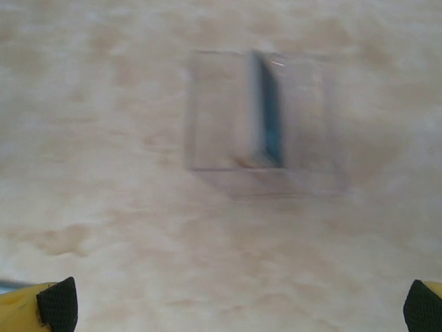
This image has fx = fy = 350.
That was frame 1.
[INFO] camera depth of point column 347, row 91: 30.9 centimeters
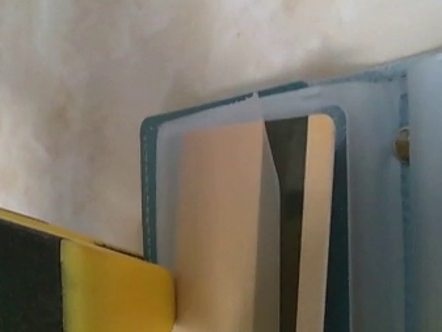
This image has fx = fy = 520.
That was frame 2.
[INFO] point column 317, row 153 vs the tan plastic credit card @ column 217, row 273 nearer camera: point column 317, row 153
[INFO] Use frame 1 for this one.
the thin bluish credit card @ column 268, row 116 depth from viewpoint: 24.5 centimeters
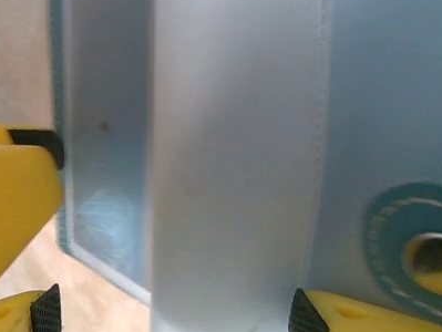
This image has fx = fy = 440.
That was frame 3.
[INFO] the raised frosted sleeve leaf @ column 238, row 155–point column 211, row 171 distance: 0.7 centimeters
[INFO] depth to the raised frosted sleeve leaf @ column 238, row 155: 8.8 centimeters
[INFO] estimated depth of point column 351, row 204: 8.5 centimeters
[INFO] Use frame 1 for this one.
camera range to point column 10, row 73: 38.5 centimeters
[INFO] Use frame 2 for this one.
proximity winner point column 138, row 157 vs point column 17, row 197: point column 138, row 157
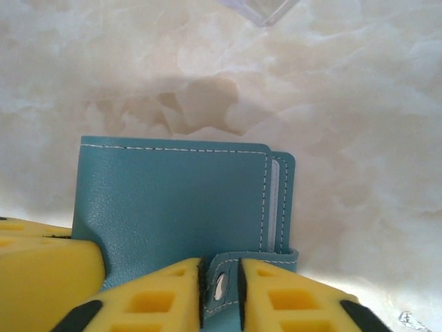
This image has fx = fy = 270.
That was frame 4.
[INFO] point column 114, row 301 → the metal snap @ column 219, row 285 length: 4.1 centimeters
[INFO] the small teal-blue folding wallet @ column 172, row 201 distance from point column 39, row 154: 11.0 centimeters
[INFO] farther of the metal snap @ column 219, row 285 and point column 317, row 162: point column 317, row 162
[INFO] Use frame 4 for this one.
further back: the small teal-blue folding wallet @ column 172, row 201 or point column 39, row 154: point column 39, row 154
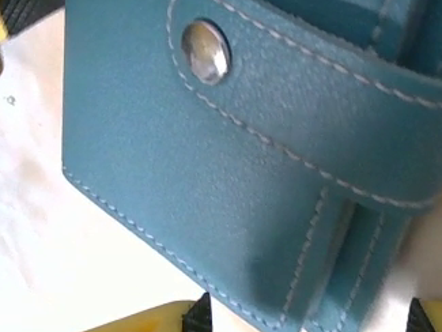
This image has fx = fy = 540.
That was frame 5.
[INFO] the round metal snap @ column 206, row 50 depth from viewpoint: 8.1 centimeters
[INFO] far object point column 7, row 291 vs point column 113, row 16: point column 7, row 291
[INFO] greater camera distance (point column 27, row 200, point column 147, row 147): point column 27, row 200
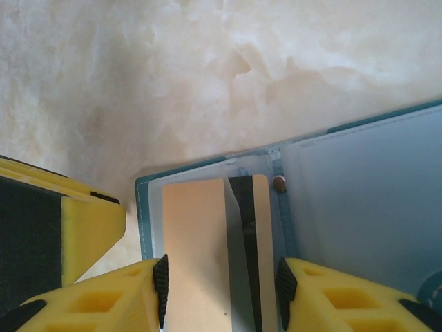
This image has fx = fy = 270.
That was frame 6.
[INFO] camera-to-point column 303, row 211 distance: 9.9 centimeters
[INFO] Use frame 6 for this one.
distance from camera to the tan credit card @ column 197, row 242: 11.2 centimeters
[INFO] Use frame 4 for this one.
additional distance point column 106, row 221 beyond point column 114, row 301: 2.4 centimeters
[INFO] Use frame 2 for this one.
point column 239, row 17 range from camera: 12.9 centimeters
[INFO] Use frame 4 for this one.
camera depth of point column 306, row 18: 11.5 centimeters
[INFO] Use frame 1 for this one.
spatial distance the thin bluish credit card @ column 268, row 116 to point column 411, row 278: 15.5 centimeters
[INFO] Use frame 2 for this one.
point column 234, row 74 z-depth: 13.0 centimeters
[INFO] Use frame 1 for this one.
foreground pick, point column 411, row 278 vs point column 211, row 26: point column 411, row 278
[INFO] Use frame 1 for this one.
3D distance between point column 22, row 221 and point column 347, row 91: 31.3 centimeters
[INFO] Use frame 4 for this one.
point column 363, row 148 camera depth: 11.2 centimeters
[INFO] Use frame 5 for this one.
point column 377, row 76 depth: 6.4 centimeters
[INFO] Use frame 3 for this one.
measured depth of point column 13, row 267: 21.1 centimeters
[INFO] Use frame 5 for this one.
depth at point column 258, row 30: 7.3 centimeters
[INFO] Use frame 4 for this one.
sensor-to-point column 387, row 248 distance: 11.1 centimeters
